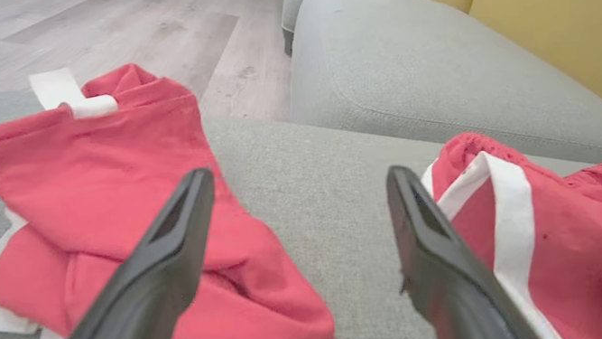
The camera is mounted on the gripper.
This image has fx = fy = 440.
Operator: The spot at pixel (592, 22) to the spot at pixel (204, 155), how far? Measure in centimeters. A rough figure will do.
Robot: 101
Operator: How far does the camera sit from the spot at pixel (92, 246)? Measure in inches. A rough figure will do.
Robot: 7
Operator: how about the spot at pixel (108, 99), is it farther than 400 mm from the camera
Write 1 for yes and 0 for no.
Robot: 0
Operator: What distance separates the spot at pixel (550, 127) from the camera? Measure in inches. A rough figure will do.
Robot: 25
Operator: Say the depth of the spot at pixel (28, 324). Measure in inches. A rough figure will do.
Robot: 7
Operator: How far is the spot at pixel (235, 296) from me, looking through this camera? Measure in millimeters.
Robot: 181
